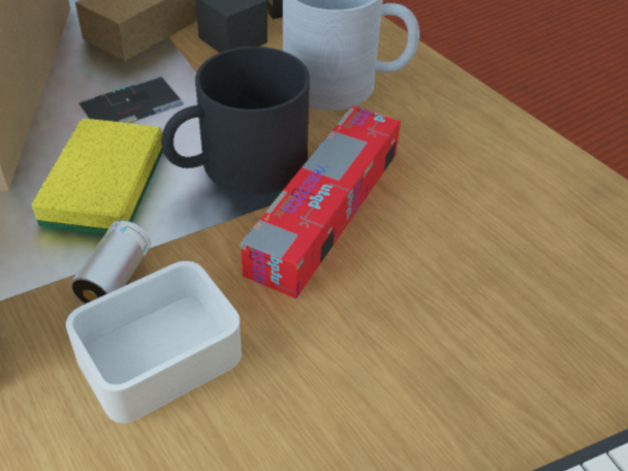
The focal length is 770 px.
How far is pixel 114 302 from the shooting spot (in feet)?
1.682

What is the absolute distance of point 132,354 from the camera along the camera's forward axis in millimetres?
518

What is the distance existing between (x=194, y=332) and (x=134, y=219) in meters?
0.128

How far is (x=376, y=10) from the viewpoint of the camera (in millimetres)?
671

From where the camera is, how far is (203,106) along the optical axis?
0.595 metres

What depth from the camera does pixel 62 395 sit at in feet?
1.631

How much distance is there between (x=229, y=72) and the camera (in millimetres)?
648

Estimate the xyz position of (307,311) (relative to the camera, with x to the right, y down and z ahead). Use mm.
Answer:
(-5, 55, 553)

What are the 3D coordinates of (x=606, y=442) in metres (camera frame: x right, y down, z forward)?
(0.176, 0.125, 0.472)

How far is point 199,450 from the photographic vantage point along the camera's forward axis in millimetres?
473

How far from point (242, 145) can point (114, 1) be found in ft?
0.909

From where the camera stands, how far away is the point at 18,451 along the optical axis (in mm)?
468

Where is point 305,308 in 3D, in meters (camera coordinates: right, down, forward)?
(-0.006, 0.053, 0.554)

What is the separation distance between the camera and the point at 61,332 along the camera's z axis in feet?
1.747
